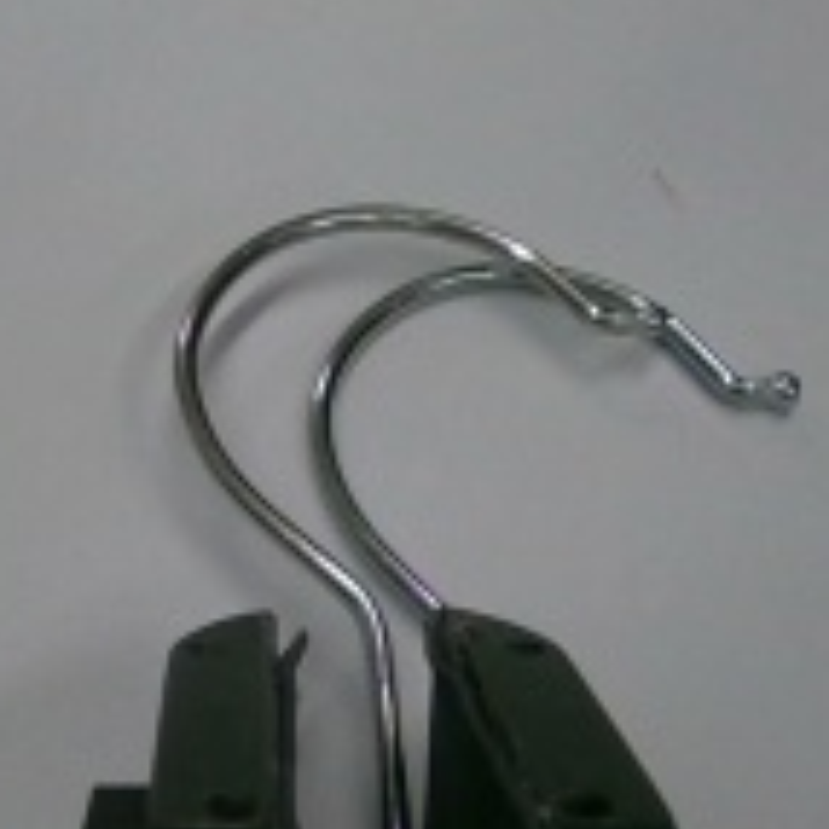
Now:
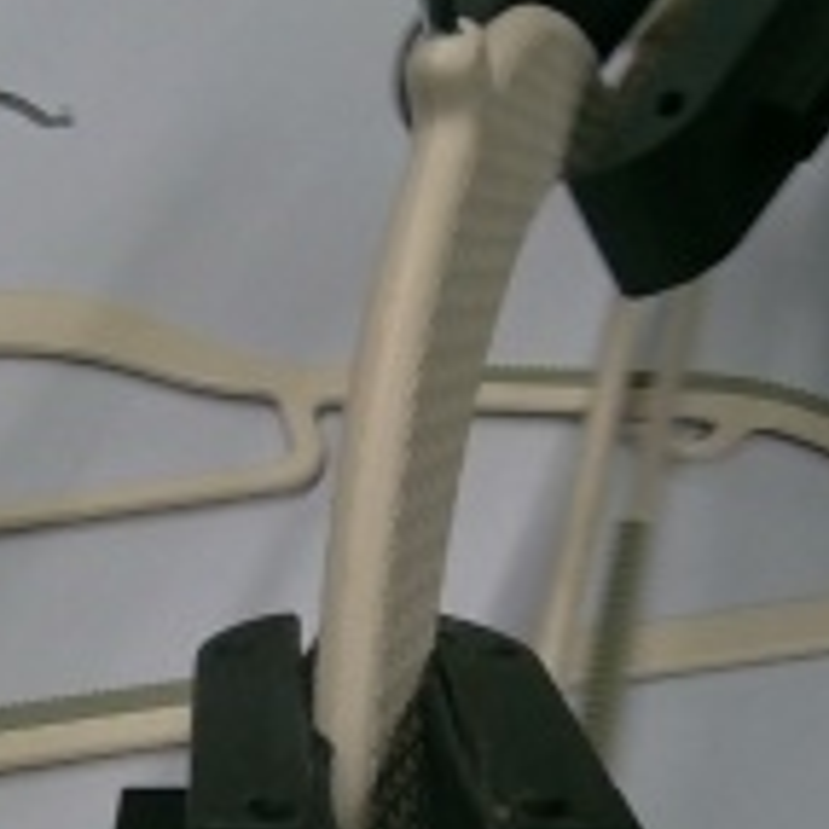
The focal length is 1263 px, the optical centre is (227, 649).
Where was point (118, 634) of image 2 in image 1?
out of view
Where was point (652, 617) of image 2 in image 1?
out of view
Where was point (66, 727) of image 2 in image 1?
out of view
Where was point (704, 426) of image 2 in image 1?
out of view
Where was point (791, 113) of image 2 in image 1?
moved
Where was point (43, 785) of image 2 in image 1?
out of view
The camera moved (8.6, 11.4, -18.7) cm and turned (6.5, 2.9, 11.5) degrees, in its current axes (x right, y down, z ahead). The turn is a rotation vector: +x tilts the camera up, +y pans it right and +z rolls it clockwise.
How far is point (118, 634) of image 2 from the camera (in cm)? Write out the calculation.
Match in image 1: out of view, so can't triangulate
Estimated depth ≈ 24.3 cm
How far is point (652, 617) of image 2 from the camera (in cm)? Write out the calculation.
Match in image 1: out of view, so can't triangulate
Estimated depth ≈ 24.5 cm
